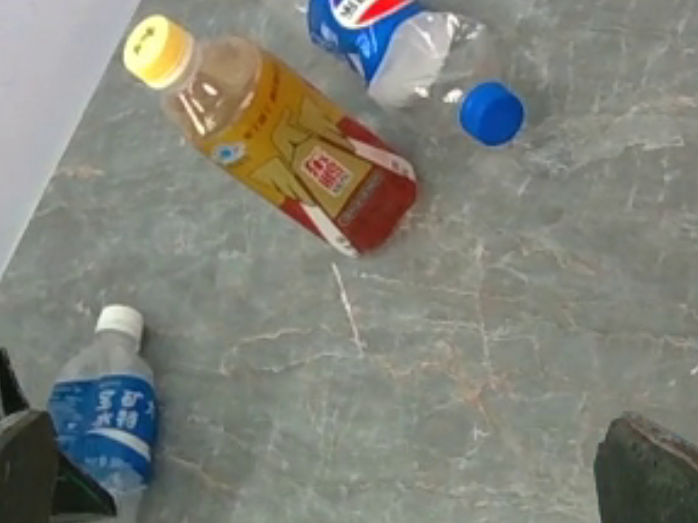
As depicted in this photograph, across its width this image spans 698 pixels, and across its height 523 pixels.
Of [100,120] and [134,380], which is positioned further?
[100,120]

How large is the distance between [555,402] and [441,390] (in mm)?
66

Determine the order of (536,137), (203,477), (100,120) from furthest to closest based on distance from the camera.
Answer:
(100,120), (203,477), (536,137)

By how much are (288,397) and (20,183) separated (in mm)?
440

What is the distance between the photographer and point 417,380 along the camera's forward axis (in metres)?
0.514

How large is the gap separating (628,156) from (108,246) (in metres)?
0.407

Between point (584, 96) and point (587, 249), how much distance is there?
0.294ft

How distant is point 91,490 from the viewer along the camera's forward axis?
54.7 centimetres

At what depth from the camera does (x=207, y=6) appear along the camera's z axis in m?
0.763

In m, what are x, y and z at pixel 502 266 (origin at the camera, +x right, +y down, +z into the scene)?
(0.081, 0.003, 0.508)

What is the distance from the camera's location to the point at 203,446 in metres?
0.593

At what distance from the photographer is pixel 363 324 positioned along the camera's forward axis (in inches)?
21.68

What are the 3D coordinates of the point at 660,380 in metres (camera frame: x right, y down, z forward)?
(0.142, 0.055, 0.434)

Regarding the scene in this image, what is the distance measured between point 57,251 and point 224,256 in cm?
19.9

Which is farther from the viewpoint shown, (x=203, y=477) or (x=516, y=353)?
(x=203, y=477)

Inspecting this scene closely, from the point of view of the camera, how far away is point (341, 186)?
0.515 m

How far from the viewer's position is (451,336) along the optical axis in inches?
20.12

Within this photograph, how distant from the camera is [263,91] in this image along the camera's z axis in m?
0.465

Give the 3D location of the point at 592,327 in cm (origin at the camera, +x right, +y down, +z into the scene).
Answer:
(11.8, 3.2, 46.4)

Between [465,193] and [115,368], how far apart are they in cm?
25.6

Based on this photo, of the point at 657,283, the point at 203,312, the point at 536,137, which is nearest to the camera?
the point at 657,283

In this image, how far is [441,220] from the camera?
1.784ft
